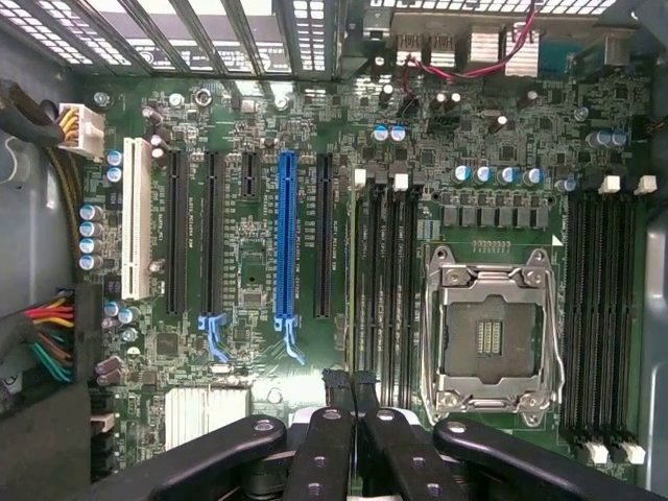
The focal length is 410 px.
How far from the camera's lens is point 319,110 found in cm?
23.0

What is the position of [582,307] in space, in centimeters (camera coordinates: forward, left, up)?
(23.4, -14.3, -3.0)

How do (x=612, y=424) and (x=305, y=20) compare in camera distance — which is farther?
(x=612, y=424)

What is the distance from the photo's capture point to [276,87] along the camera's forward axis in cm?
22.9

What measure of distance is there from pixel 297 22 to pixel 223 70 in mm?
68

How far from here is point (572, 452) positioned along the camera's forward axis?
9.18 inches

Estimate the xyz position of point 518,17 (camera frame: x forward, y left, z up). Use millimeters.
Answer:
(195, -89, 114)

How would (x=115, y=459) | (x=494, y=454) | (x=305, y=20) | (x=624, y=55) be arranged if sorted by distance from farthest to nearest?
(x=115, y=459), (x=624, y=55), (x=305, y=20), (x=494, y=454)

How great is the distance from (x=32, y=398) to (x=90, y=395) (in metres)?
0.05

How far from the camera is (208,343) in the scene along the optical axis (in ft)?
0.76

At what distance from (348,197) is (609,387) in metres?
0.18

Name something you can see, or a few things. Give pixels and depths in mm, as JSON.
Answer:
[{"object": "green motherboard", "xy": [252, 271], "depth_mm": 231}, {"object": "silver-framed processor socket", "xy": [491, 334], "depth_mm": 232}]

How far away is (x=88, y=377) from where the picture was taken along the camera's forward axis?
216mm

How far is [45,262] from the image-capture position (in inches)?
8.24

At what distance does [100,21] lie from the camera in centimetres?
17.4

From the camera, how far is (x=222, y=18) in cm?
17.0

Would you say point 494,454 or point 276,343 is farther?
point 276,343

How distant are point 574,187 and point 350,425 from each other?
7.77 inches
